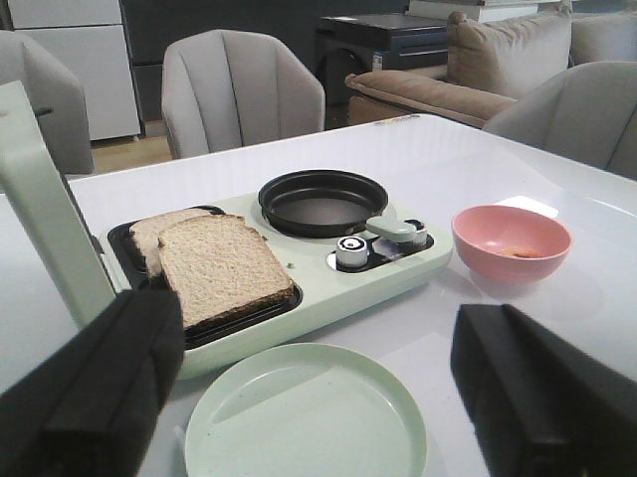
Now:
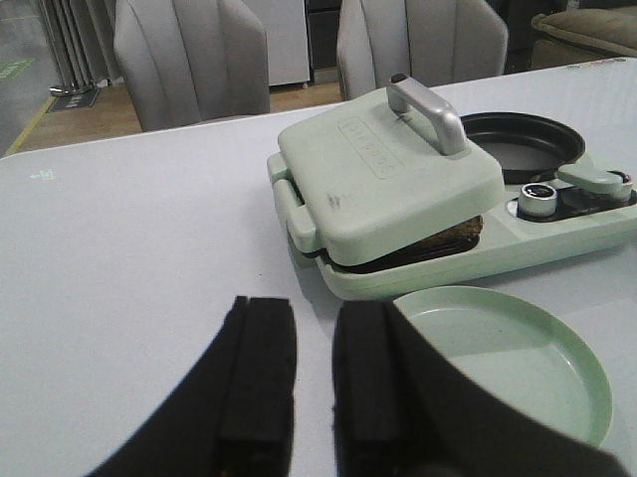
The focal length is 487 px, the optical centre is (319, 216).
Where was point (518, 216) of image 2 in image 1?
[336, 268]
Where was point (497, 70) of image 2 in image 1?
[318, 124]
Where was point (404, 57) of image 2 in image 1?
[232, 113]
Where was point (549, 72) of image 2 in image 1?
[360, 128]
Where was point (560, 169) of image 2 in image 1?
[368, 222]
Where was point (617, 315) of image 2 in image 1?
[427, 349]
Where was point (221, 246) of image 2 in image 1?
[27, 336]
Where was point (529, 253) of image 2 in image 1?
[348, 303]
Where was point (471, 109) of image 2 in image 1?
[292, 167]
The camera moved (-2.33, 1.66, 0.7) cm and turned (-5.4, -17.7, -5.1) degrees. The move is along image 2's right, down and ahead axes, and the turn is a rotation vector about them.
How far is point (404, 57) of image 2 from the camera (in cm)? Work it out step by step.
Same point in image 1: (232, 113)
Lens distortion: small
Without the rotation = (232, 113) rotated by (5.4, 17.7, 5.1) degrees = (395, 63)
Shift in x = 395 - 404 = -9 px, too small to triangulate
Depth ≈ 142.1 cm
